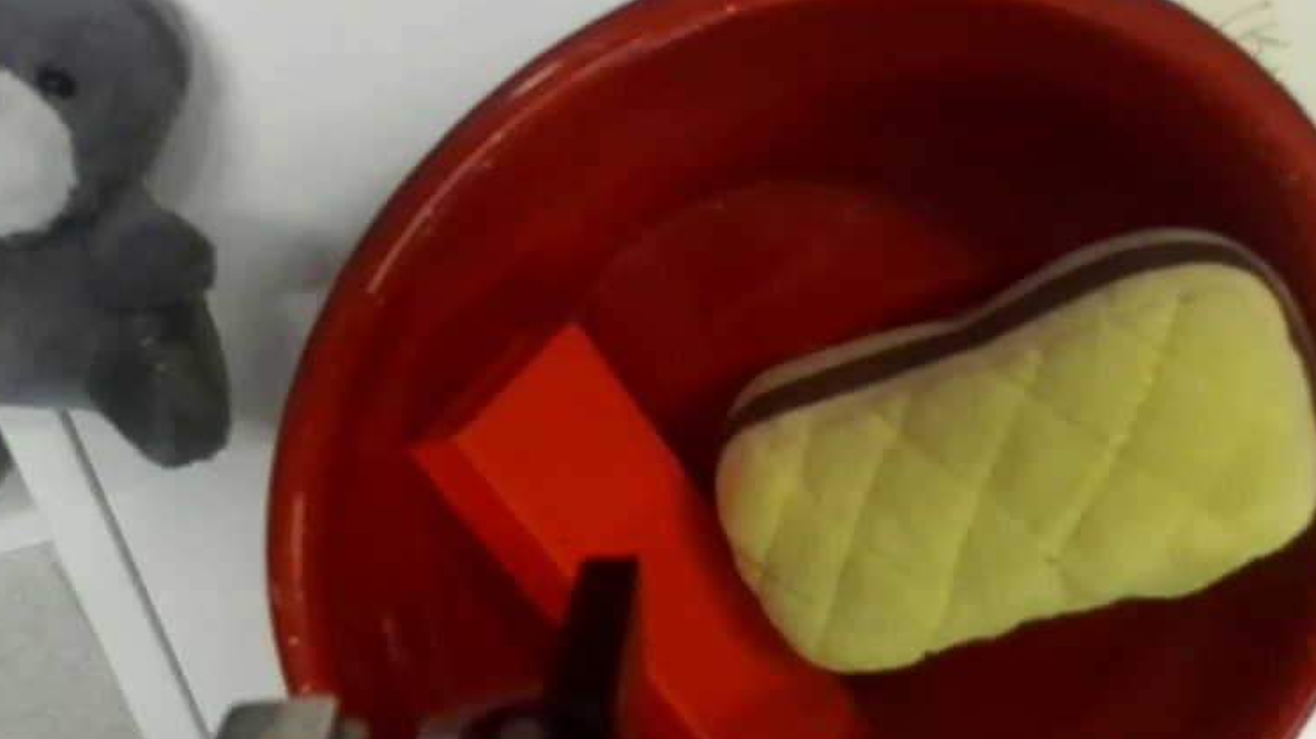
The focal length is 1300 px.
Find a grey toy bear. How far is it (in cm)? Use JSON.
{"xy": [11, 62], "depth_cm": 15.5}
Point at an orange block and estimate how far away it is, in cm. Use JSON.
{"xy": [552, 469], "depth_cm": 18.8}
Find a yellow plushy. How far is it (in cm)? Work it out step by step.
Location: (1032, 460)
Endpoints: (738, 563), (1309, 359)
Size in the image = √((1309 − 738)² + (563 − 359)²) = 606 px
Actual size ≈ 8.4 cm
Distance = focal length × actual size / size in the image = 1300 × 8.4 / 606 = 18.0 cm
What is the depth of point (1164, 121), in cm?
17.6
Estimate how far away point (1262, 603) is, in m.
0.20
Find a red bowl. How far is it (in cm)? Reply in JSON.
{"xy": [876, 115], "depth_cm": 19.6}
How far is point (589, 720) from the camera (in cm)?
11.9
